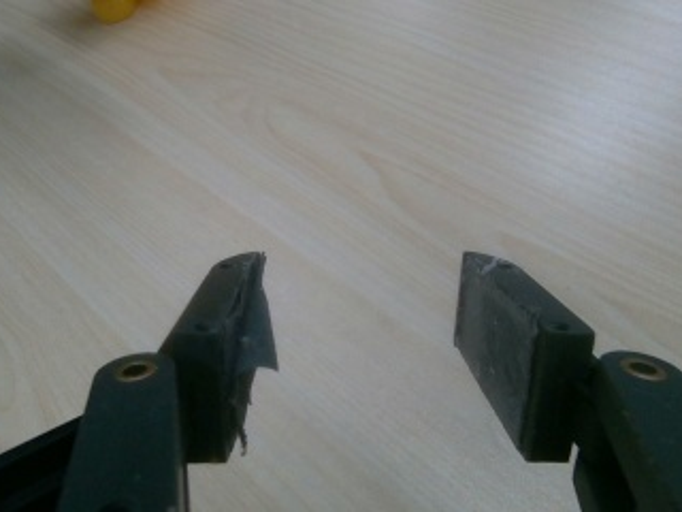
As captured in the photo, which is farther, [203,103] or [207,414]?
[203,103]

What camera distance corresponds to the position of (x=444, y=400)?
0.178m

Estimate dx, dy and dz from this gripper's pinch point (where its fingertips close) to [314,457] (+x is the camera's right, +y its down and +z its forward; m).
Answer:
(-0.013, 0.067, 0.055)

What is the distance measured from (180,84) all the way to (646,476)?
0.312m

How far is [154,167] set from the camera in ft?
0.834

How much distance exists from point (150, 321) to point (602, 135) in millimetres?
252

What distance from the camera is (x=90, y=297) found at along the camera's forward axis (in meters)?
0.208

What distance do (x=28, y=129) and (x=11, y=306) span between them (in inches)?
5.16

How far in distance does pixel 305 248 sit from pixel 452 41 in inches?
7.53

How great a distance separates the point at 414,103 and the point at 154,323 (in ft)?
0.624

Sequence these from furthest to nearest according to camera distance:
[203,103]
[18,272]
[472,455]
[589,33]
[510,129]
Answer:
1. [589,33]
2. [203,103]
3. [510,129]
4. [18,272]
5. [472,455]

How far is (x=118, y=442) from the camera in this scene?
0.050 metres

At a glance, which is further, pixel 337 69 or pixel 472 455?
pixel 337 69

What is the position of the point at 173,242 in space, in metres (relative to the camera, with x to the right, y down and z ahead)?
(-0.083, -0.007, 0.225)

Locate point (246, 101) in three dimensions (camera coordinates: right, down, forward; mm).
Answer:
(-59, -96, 284)

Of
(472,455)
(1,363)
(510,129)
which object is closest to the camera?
(472,455)

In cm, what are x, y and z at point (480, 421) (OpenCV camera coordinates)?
(5.1, 6.1, 17.4)

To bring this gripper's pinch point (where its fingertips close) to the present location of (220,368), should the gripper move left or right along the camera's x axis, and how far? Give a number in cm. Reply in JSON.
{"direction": "left", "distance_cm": 2.1}

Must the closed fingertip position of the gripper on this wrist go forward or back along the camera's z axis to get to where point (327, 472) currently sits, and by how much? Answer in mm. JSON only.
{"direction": "forward", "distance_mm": 52}

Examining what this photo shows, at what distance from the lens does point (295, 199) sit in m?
0.238

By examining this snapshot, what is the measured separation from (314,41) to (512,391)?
11.82 inches

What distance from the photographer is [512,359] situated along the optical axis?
0.075 metres

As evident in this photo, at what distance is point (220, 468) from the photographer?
16.6 centimetres

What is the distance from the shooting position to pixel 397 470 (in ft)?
0.541

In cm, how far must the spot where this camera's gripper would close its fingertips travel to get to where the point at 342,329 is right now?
8.7

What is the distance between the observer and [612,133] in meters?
0.258

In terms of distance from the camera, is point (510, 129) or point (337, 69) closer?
point (510, 129)
